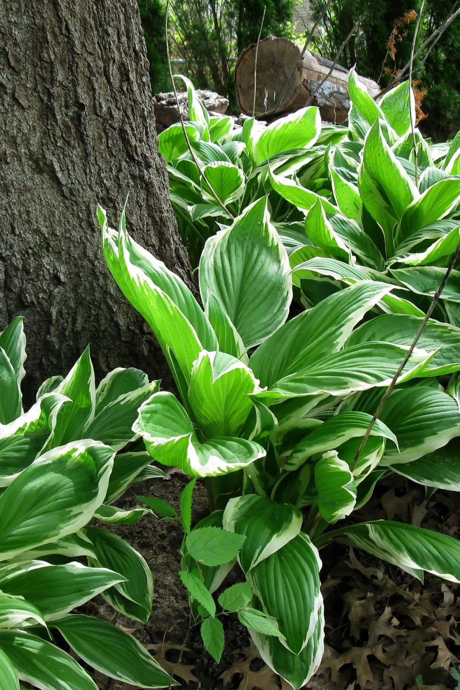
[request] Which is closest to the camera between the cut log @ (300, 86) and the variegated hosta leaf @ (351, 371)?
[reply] The variegated hosta leaf sits closer.
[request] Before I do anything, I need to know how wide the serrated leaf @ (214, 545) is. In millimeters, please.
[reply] Approximately 37 mm.
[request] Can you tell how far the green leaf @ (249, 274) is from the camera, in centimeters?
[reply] About 93.5 cm.
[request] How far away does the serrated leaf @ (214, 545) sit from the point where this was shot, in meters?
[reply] About 0.735 m.
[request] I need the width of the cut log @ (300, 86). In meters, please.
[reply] Approximately 0.250 m.
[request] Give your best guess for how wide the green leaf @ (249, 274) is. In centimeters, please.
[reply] 11.1 cm, roughly.
